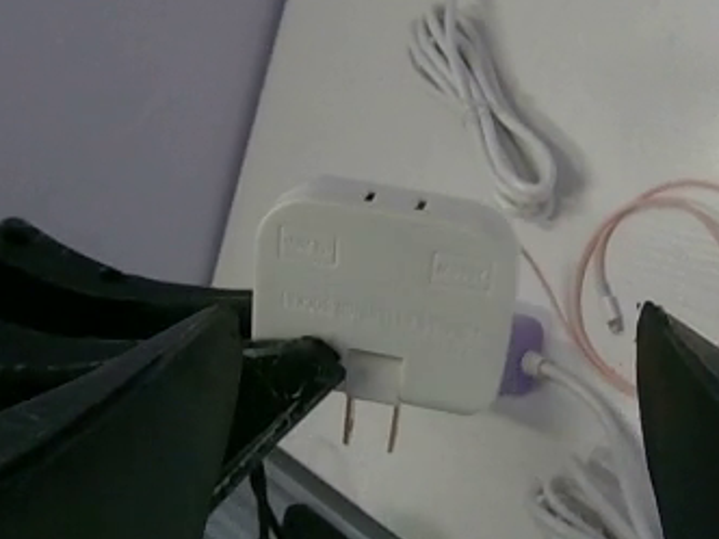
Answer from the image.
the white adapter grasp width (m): 0.06
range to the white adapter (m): 0.20
